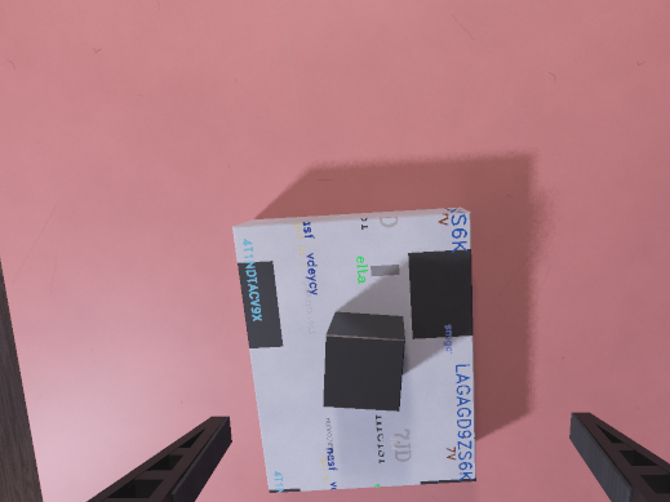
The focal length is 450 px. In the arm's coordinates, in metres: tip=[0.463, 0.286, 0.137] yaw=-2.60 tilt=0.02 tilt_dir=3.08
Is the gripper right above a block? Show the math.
Block: at (364, 361)
Going straight down, the gripper lands at: (394, 292)
Error right in the picture ≈ -0.015 m
Error up in the picture ≈ -0.025 m
Picture right, in the arm's axes = (cos(yaw), sin(yaw)) = (cos(-2.60), sin(-2.60)) = (-0.857, -0.516)
Picture up, in the arm's axes = (-sin(yaw), cos(yaw)) = (0.516, -0.857)
Move = error right * picture right + error up * picture up = -0.015 * (-0.857, -0.516) + (-0.025) * (0.516, -0.857) = (0.000, 0.029) m
Target = tip + move = (0.463, 0.286) + (0.000, 0.029) = (0.463, 0.315) m
Distance to move = sqrt(0.000^2 + 0.029^2) = 0.029 m
Lined up (within 0.02 m)? 0.029 >= 0.02, so no
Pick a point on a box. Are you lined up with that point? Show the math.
Box: at (360, 280)
Going straight down, the gripper lands at: (394, 292)
Error right in the picture ≈ -0.018 m
Error up in the picture ≈ 0.006 m
Picture right, in the arm's axes = (cos(yaw), sin(yaw)) = (cos(-2.60), sin(-2.60)) = (-0.857, -0.516)
Picture up, in the arm's axes = (-sin(yaw), cos(yaw)) = (0.516, -0.857)
Move = error right * picture right + error up * picture up = -0.018 * (-0.857, -0.516) + 0.006 * (0.516, -0.857) = (0.019, 0.004) m
Target = tip + move = (0.463, 0.286) + (0.019, 0.004) = (0.482, 0.290) m
Distance to move = sqrt(0.019^2 + 0.004^2) = 0.019 m
Lined up (within 0.02 m)? 0.019 < 0.02, so yes
